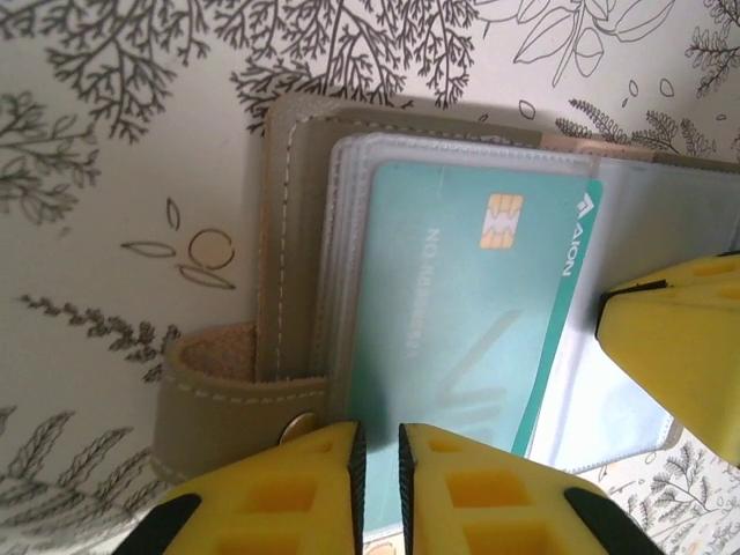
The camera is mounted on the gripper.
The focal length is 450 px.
Input: In the end effector frame, what up/down move lines me up with the teal card at pixel (x=463, y=312)? Report lengths in cm. Leave out the unit. Count down as positive.
Output: -2.4
Input: how far from the open card holder at pixel (x=283, y=231) are the gripper tips right now
Report lengths in cm. Leave out the unit.
Output: 4.8
Input: How far left or right should I steer the arm to line up with the teal card at pixel (x=463, y=312)? Report lengths in cm. Leave out the unit. Use signs: + is right.
Output: +1.7
Input: Estimate how far from the lens the teal card at pixel (x=463, y=312) is. Report lengths in cm. Leave out the unit.
Output: 9.4
